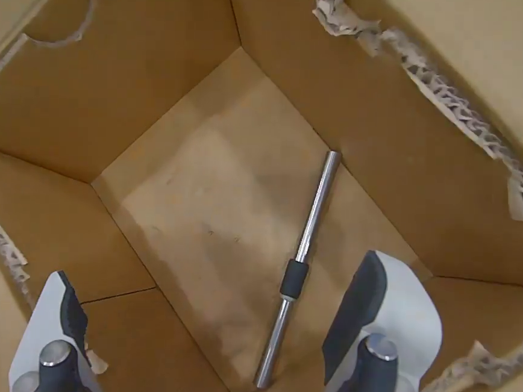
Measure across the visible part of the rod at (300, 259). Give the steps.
True size: about 22.5 cm
Edge pixels: (256, 387), (337, 152)
Size in the image = sqrt((337 - 256)^2 + (387 - 152)^2) = 249 px
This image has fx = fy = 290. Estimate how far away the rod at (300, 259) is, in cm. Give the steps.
Distance from the camera = focal length * true size / size in the image = 290 * 22.5 / 249 = 26.2 cm
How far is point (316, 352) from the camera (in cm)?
26.8
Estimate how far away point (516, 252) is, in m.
0.133
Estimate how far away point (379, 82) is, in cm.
14.7
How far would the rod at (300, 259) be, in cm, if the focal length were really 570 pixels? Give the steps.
Distance from the camera = focal length * true size / size in the image = 570 * 22.5 / 249 = 51.5 cm
